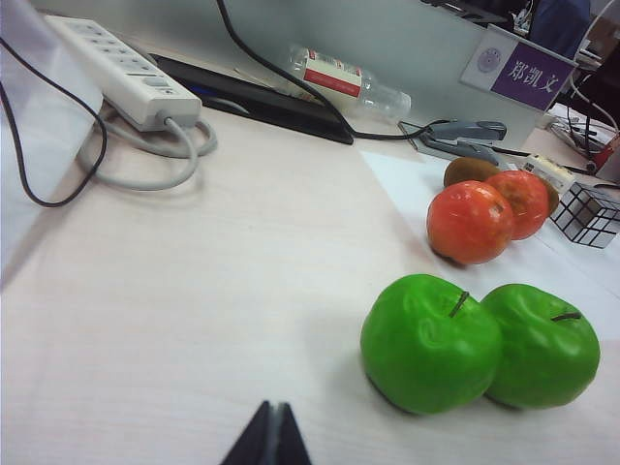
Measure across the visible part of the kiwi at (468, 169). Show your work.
Real size ≈ 5.6 cm
Endpoints: (445, 173), (493, 165)
Size in pixels = √((493 - 445)² + (173 - 165)²) = 49 px
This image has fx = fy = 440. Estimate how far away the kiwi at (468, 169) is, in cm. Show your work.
Distance from the camera = focal length × real size / size in pixels = 440 × 5.6 / 49 = 50.3 cm
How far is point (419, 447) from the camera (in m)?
0.256
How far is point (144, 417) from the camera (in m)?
0.214
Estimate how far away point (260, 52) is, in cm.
61.8
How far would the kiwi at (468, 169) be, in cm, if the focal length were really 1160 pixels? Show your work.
Distance from the camera = focal length × real size / size in pixels = 1160 × 5.6 / 49 = 132.6 cm
